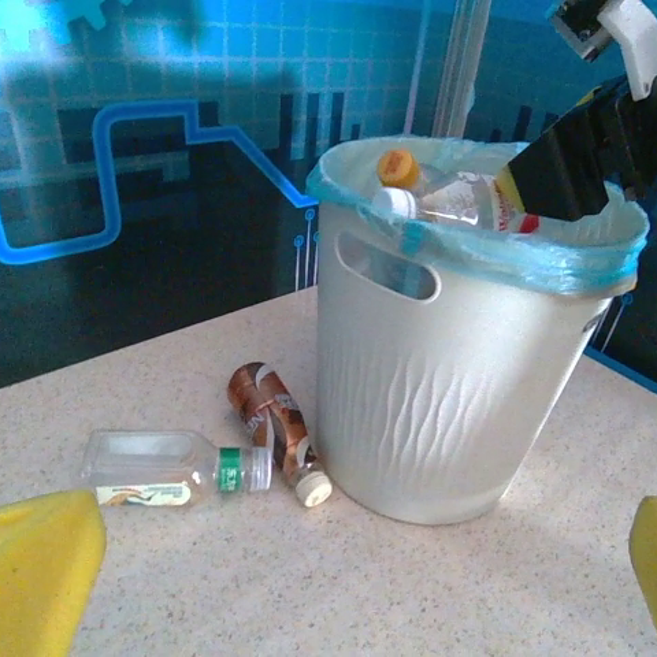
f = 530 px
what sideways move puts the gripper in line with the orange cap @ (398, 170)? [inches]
1.0 inches right.
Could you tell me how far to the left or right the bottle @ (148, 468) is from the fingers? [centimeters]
19.0 centimeters left.
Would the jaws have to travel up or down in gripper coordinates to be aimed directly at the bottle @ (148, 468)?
Down.
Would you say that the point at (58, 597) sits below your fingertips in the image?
Yes.
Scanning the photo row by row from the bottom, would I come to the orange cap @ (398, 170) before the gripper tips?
No.
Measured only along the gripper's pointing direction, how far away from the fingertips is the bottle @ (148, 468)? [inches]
11.4 inches.
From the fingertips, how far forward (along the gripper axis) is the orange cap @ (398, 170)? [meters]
0.383 meters.
